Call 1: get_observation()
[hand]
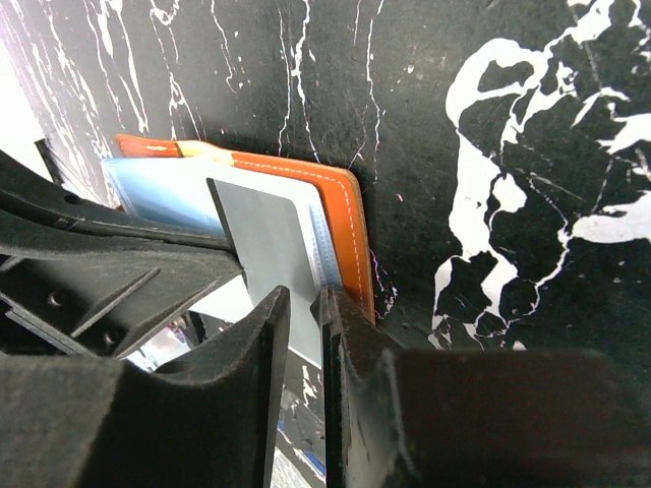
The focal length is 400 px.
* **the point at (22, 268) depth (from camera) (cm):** 16.4
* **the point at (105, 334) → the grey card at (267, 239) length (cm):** 9.5
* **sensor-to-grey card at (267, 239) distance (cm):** 15.9
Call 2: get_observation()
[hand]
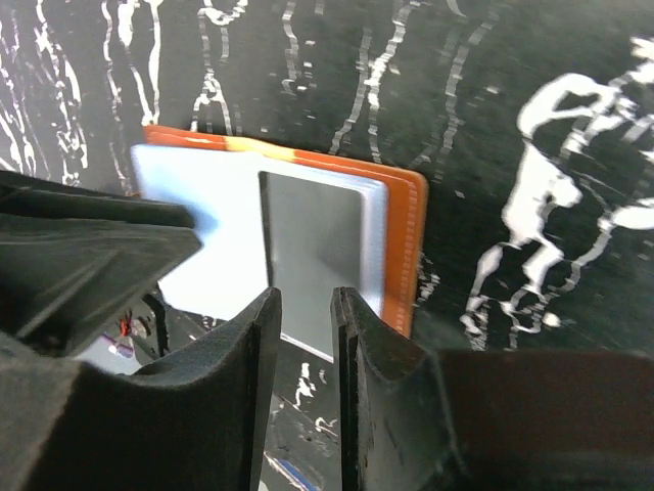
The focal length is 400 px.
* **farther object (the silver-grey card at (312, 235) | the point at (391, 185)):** silver-grey card at (312, 235)
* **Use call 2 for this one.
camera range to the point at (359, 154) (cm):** 15.3
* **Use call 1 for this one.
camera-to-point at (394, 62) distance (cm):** 9.3
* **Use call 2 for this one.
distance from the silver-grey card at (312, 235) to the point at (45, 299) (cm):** 11.1
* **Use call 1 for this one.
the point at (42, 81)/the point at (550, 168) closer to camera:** point at (550, 168)
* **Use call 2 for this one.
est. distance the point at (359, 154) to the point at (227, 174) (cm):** 6.5
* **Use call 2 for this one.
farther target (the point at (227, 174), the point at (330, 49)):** point at (227, 174)
